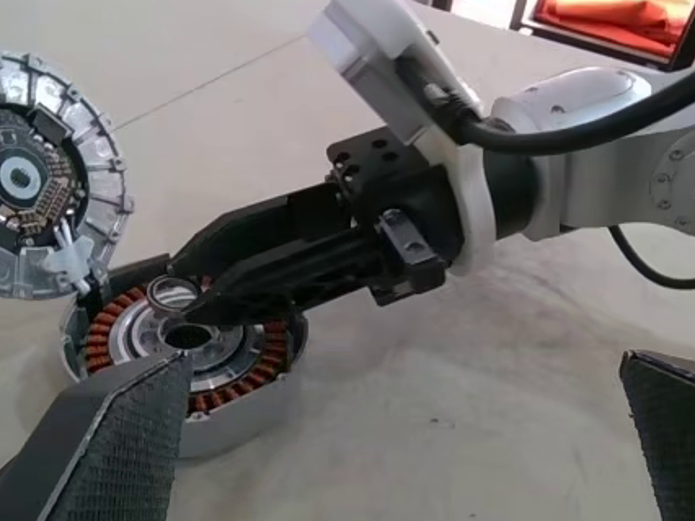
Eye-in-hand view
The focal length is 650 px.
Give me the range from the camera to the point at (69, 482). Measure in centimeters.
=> 6.3 cm
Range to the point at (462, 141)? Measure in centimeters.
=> 17.4 cm
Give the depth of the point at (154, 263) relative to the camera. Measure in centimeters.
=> 24.6 cm
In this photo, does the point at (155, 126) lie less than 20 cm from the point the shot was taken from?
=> no
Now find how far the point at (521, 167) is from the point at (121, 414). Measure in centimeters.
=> 18.7 cm
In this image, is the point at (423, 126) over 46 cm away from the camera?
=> no
